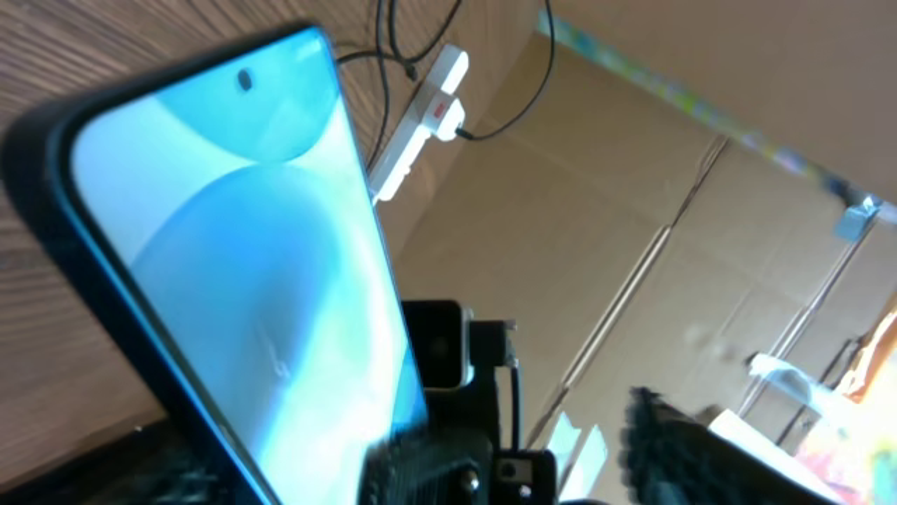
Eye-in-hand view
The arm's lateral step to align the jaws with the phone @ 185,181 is 0.037 meters to the left.
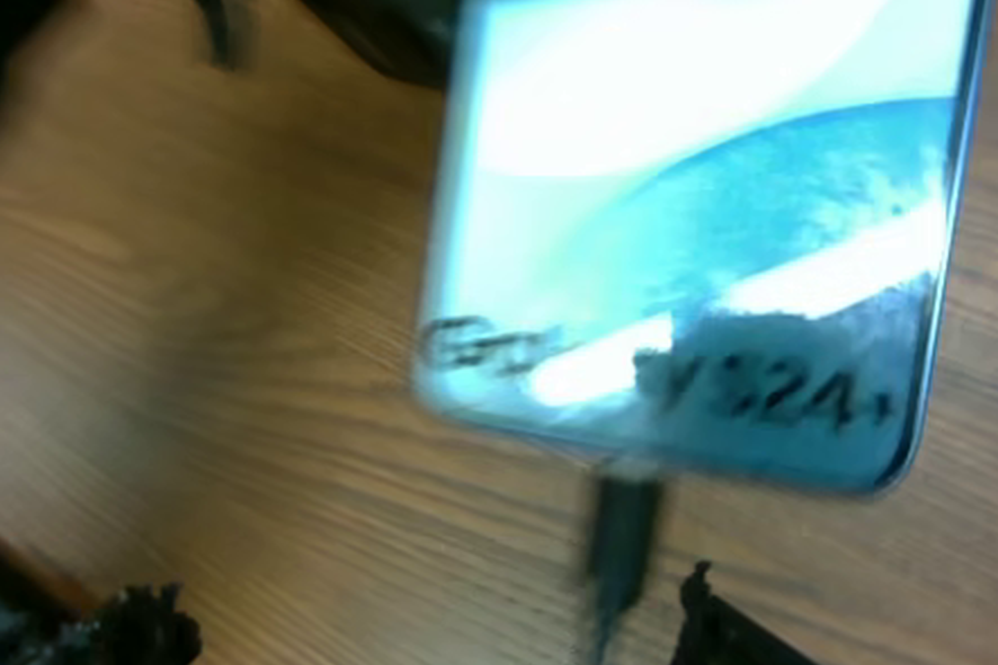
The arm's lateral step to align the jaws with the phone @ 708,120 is 0.042 meters to the right.
